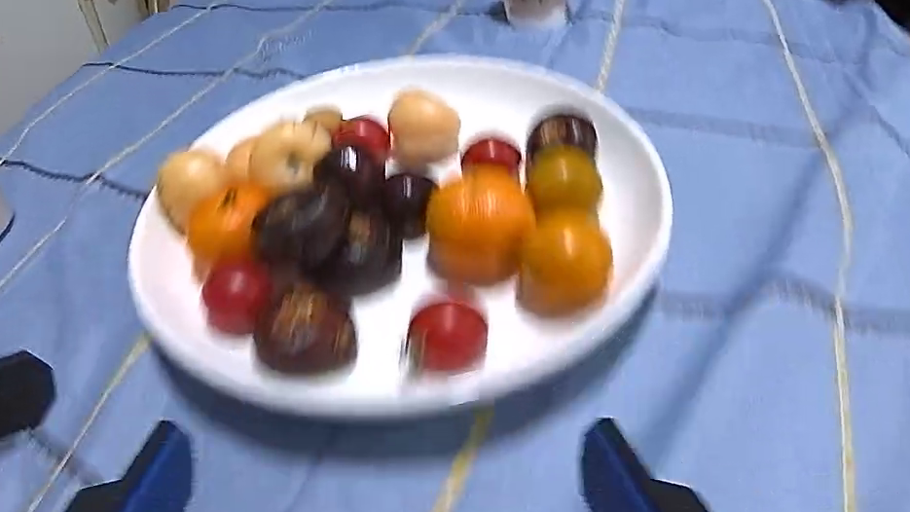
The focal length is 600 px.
The dark fruit at pixel [307, 334] and the white plate at pixel [495, 96]: which is further from the camera?
Answer:
The white plate
gripper aperture needed for the dark fruit at pixel [307, 334]?
Answer:
0.039 m
Judging from the image, how far is the white plate at pixel [495, 96] from the dark fruit at pixel [307, 334]?
Answer:
0.203 m
